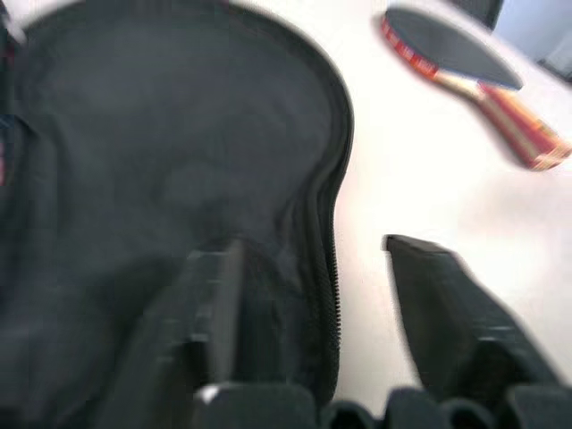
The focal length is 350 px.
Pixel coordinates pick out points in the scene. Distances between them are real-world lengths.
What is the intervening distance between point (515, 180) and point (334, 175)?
0.547 feet

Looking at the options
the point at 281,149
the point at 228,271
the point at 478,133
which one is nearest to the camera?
the point at 228,271

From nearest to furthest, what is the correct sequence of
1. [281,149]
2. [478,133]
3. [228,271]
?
[228,271], [281,149], [478,133]

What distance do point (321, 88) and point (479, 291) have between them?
5.95 inches

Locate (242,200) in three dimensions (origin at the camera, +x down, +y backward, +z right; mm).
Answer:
(-5, -128, -16)

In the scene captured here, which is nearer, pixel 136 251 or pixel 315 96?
pixel 136 251

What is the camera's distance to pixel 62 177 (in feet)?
0.369

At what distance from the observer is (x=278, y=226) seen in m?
0.126

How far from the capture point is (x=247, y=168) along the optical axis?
14.1 centimetres

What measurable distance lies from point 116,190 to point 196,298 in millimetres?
74

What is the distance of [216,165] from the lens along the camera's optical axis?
0.137 meters

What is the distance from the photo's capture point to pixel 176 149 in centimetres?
13.5

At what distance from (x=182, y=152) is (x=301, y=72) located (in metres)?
0.094

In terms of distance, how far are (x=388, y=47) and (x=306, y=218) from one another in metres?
0.265

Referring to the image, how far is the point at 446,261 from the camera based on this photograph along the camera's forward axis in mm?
75

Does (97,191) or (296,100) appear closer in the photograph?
(97,191)

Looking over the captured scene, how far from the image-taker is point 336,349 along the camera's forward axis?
0.364 feet

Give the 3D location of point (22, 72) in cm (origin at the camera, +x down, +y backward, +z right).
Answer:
(-5.4, -13.3, -10.1)

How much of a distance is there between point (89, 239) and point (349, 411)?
0.088m

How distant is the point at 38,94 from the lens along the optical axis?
5.08 inches

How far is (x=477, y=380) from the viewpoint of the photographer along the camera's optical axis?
2.36 inches

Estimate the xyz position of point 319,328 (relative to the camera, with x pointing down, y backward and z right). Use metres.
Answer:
(0.034, -0.106, 0.010)

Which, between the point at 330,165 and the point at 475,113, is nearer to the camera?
the point at 330,165
